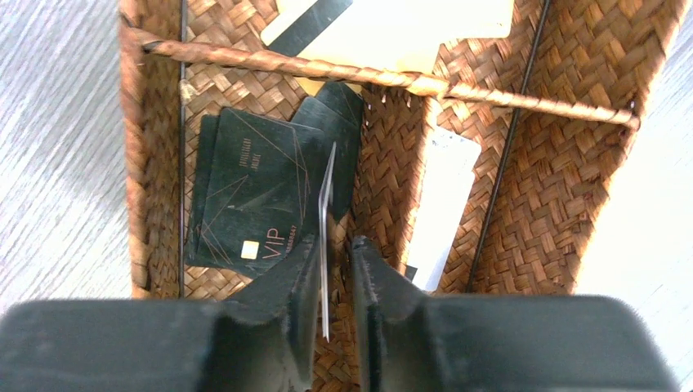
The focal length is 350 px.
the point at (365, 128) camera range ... 0.19 m
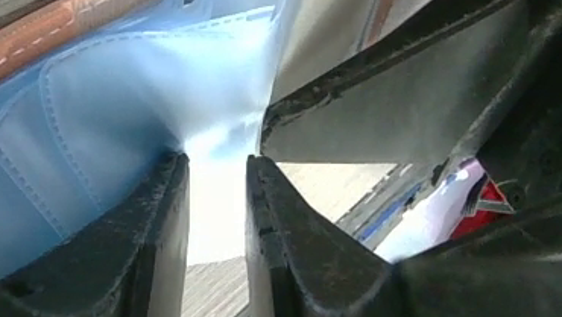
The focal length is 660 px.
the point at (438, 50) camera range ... 0.16 m
